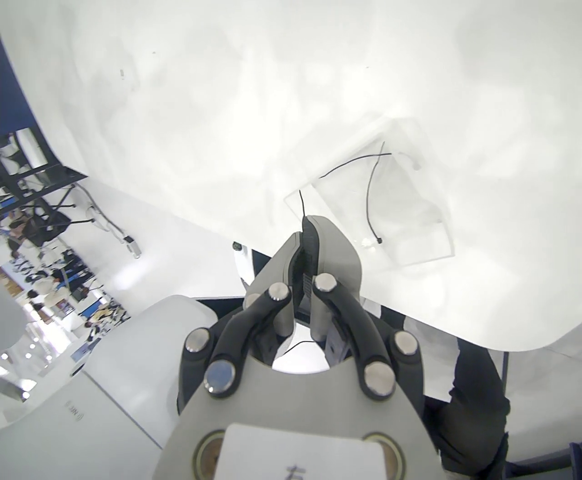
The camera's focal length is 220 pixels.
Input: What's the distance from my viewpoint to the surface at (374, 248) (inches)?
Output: 8.3
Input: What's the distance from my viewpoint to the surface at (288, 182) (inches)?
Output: 8.5
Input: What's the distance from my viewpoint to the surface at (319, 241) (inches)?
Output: 4.0
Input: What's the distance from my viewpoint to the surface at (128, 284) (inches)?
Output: 117.0
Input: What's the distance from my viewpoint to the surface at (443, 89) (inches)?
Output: 5.0
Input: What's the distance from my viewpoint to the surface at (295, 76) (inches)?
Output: 6.3
